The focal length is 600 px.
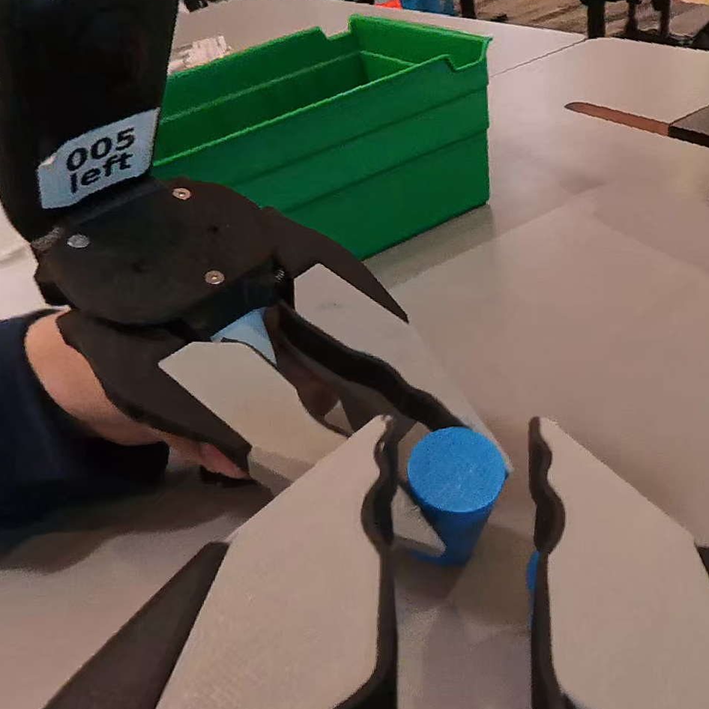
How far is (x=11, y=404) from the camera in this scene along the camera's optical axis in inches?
11.08

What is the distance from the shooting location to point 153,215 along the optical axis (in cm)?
23.5

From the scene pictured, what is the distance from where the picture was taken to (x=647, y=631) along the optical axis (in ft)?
0.221

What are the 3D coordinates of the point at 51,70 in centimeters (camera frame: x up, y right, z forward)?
(6.3, -6.9, 18.0)

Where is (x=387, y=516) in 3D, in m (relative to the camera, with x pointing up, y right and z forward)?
(-0.031, 0.007, 0.110)

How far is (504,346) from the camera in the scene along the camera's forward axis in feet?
1.087

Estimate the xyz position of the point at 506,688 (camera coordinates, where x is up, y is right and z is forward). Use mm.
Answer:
(-111, 50, 177)

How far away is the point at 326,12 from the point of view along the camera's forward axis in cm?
130.3

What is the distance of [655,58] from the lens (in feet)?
2.160

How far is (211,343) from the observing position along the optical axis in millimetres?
206

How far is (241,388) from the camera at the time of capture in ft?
0.640

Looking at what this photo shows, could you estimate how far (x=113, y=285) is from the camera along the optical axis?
0.212m
